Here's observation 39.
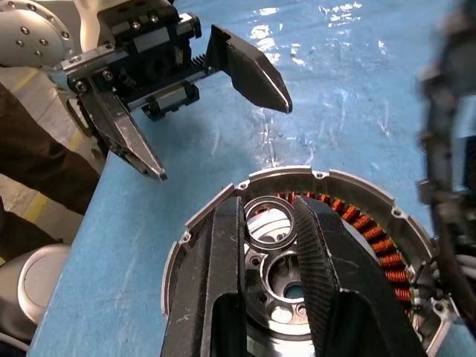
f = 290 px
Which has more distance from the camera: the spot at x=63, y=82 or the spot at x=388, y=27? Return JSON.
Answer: {"value": "spot at x=388, y=27"}
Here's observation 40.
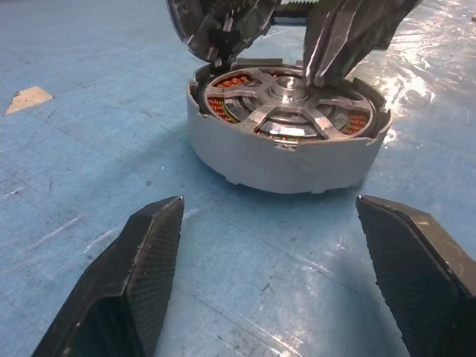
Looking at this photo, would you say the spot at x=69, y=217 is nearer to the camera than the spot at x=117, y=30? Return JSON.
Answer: {"value": true}
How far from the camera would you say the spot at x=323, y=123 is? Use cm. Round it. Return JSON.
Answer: {"value_cm": 12}
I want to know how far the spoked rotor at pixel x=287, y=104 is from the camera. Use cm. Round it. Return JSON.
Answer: {"value_cm": 13}
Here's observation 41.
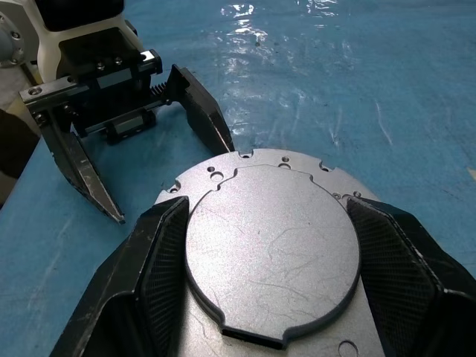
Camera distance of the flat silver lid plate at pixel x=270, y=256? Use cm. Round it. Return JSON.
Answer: {"value_cm": 8}
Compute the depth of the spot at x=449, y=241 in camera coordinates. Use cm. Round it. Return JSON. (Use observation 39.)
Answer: {"value_cm": 8}
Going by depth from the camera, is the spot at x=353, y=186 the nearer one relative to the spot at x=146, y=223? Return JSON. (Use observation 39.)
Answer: {"value": true}
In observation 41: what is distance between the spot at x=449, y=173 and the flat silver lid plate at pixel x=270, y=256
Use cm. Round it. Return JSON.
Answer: {"value_cm": 14}
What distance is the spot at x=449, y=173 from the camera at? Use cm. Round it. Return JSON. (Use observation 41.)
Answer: {"value_cm": 17}
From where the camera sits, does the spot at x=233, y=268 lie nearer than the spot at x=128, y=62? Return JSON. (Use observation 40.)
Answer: {"value": true}
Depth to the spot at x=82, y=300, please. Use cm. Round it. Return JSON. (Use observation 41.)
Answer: {"value_cm": 6}
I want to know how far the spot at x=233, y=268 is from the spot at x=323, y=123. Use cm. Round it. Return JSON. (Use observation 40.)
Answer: {"value_cm": 7}
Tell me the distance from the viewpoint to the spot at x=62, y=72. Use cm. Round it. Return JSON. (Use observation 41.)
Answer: {"value_cm": 16}
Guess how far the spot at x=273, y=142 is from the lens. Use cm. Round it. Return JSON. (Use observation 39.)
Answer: {"value_cm": 21}
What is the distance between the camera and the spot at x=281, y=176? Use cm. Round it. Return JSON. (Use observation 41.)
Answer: {"value_cm": 10}
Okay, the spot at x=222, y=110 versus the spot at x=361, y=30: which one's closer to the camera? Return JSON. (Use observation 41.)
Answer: {"value": "spot at x=222, y=110"}
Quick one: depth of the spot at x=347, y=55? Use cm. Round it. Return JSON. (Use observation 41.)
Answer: {"value_cm": 26}
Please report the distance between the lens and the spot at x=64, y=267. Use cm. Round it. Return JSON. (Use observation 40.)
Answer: {"value_cm": 10}
